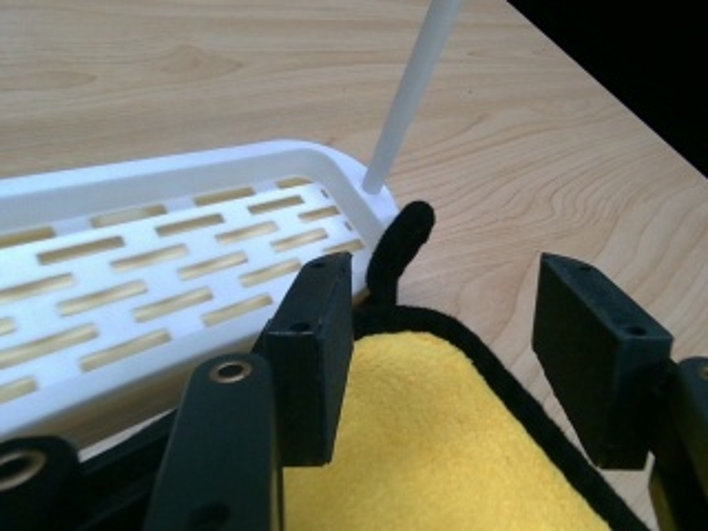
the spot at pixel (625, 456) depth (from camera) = 7.3 centimeters.
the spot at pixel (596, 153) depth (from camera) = 30.3 centimeters.
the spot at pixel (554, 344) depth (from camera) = 9.1 centimeters.
